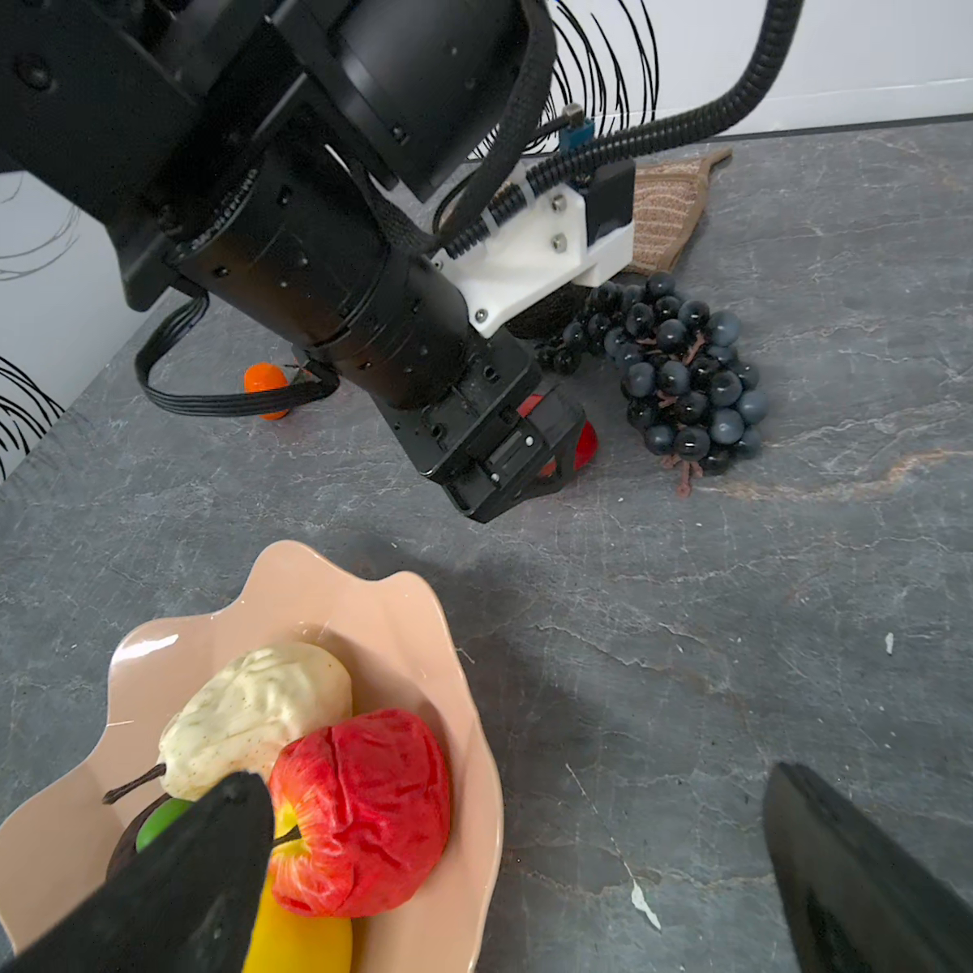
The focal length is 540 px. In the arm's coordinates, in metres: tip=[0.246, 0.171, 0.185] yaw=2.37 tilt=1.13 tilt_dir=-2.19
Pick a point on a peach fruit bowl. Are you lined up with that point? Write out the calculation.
Peach fruit bowl: pixel (379, 623)
Where the gripper would land if it went straight down: (642, 860)
Error right in the image ≈ -0.115 m
Error up in the image ≈ 0.098 m
Image right, in the arm's axes = (cos(yaw), sin(yaw)) = (cos(2.37), sin(2.37)) = (-0.717, 0.697)
Image up, in the arm's axes = (-sin(yaw), cos(yaw)) = (-0.697, -0.717)
Move = error right × image right + error up × image up = -0.115 × (-0.717, 0.697) + 0.098 × (-0.697, -0.717) = (0.014, -0.150) m
Goal = tip + move = (0.246, 0.171) + (0.014, -0.150) = (0.260, 0.021) m
Length of the move = √(0.014² + (-0.150)²) = 0.151 m
Lined up (within 0.02 m)? 0.151 ≥ 0.02, so no
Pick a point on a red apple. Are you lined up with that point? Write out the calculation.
Red apple: pixel (362, 782)
Where the gripper would land if it went straight down: (642, 860)
Error right in the image ≈ -0.090 m
Error up in the image ≈ 0.022 m
Image right, in the arm's axes = (cos(yaw), sin(yaw)) = (cos(2.37), sin(2.37)) = (-0.717, 0.697)
Image up, in the arm's axes = (-sin(yaw), cos(yaw)) = (-0.697, -0.717)
Move = error right × image right + error up × image up = -0.090 × (-0.717, 0.697) + 0.022 × (-0.697, -0.717) = (0.049, -0.079) m
Goal = tip + move = (0.246, 0.171) + (0.049, -0.079) = (0.295, 0.092) m
Length of the move = √(0.049² + (-0.079)²) = 0.093 m
Lined up (within 0.02 m)? 0.093 ≥ 0.02, so no
